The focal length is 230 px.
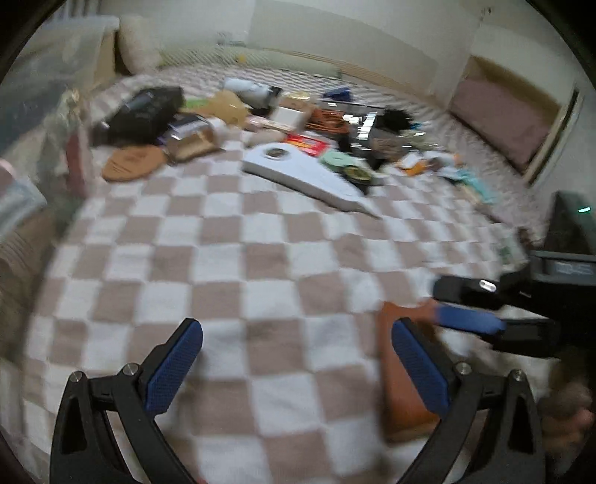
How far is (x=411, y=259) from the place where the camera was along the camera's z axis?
0.721 feet

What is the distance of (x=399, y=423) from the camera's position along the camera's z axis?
10.6 cm

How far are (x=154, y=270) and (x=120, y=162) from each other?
0.648 feet

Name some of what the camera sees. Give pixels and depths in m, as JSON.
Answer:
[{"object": "checkered blanket", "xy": [261, 268], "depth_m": 0.180}, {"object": "tan pouch", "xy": [130, 166], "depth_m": 0.225}, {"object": "black bag", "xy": [145, 112], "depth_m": 0.234}]

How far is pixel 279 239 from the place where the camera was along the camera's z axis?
204 millimetres

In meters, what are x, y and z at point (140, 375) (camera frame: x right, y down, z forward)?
(-0.058, 0.045, 0.062)

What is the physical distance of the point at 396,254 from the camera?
0.219m

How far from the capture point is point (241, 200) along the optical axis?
229mm

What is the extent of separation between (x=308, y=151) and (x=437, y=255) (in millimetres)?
237

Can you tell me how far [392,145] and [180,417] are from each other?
1.563 feet

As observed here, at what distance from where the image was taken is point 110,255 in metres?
0.149

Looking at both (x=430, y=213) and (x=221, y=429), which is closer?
(x=221, y=429)

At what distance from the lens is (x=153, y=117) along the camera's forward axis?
0.239 m

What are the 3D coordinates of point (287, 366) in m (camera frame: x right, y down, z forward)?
(-0.005, 0.070, 0.133)

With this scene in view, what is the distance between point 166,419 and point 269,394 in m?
0.067

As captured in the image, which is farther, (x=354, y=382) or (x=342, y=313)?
(x=342, y=313)

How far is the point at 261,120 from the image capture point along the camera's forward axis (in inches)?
14.19

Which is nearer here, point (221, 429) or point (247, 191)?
point (221, 429)
